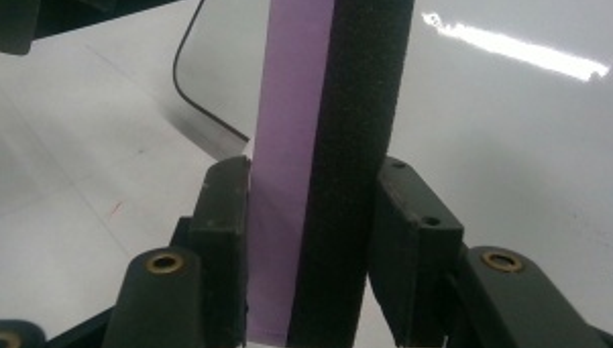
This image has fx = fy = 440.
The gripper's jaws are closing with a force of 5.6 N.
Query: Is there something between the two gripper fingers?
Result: Yes, an object is positioned between the two fingers.
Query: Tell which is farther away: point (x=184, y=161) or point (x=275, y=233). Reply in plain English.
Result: My answer is point (x=184, y=161).
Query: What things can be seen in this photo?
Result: Gripper fingers, a purple and black block, a dark cable, a pale shiny surface
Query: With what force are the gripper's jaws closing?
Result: 5.6 N
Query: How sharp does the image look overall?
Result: Slightly soft and grainy
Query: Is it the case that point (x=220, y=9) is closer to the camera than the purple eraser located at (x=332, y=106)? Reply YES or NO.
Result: NO
